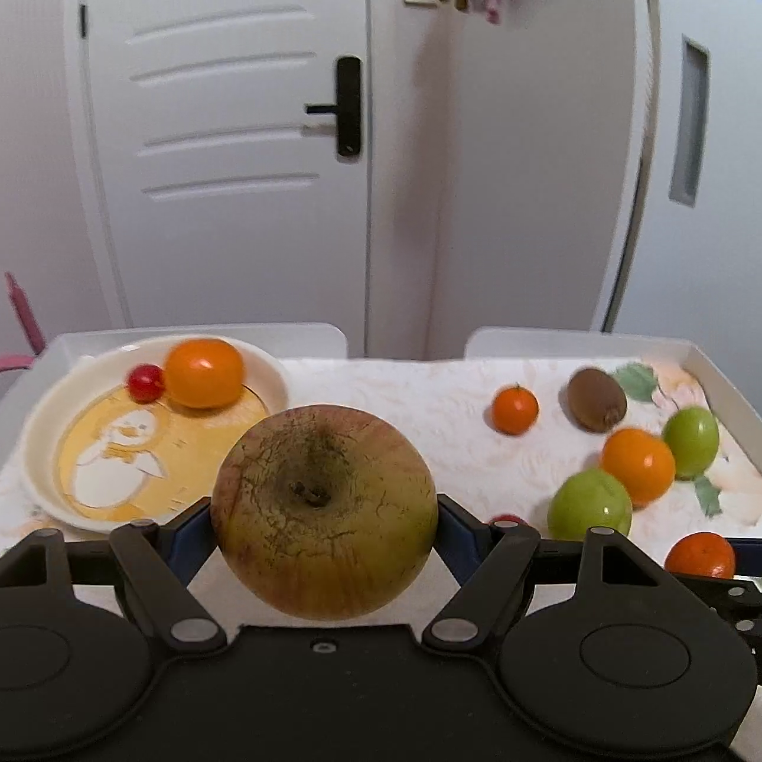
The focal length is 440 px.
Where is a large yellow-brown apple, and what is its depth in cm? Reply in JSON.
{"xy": [325, 508], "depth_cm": 11.6}
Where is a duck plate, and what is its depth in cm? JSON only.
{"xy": [54, 467], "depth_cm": 26.4}
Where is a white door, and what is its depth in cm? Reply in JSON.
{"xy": [225, 160], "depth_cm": 100.6}
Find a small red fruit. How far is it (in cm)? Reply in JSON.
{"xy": [145, 383], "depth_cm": 31.7}
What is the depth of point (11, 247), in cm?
76.3
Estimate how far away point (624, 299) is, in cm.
40.2
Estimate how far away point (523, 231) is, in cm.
59.1
